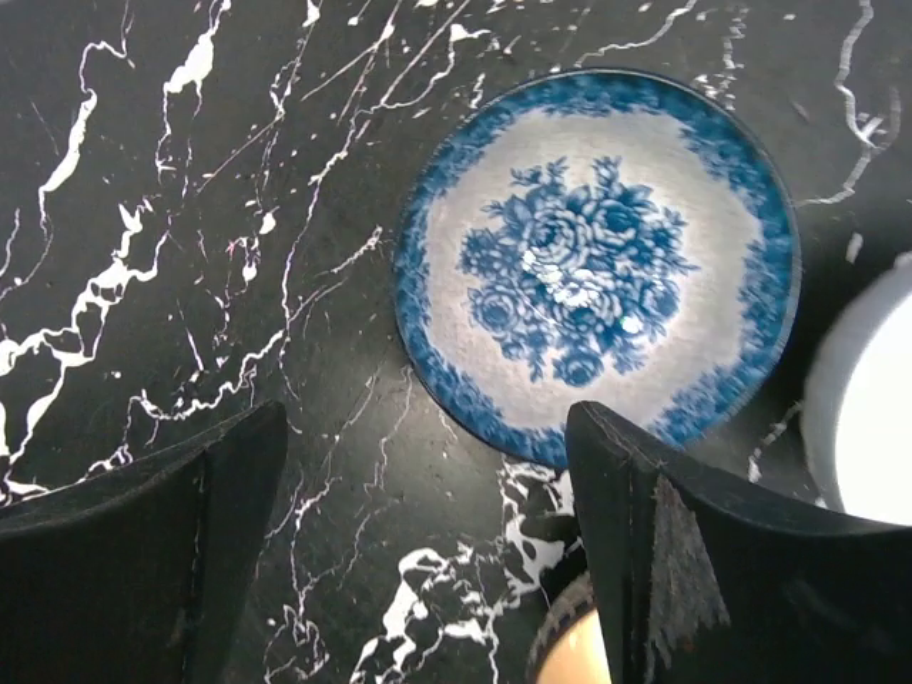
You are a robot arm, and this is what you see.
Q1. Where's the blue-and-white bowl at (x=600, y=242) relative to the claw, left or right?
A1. right

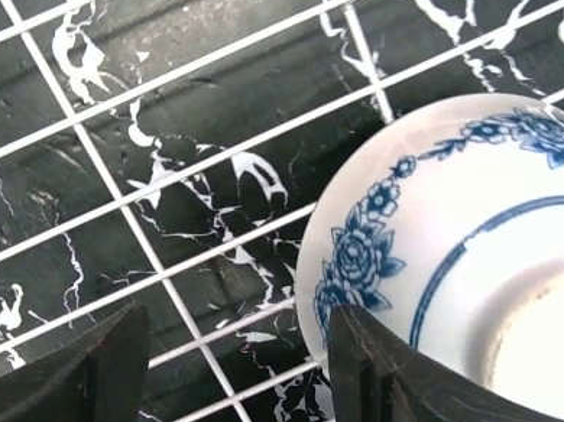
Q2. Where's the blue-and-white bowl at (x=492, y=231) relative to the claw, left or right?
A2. right

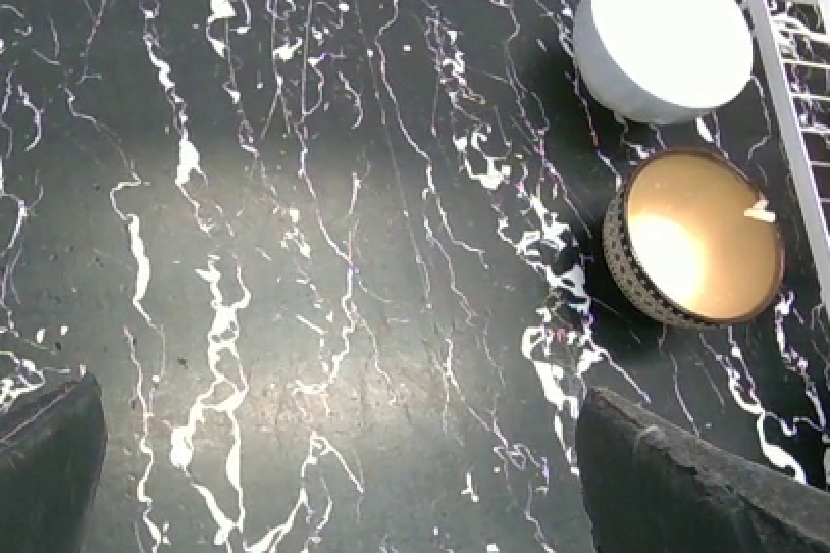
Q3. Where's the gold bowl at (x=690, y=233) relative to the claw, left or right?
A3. right

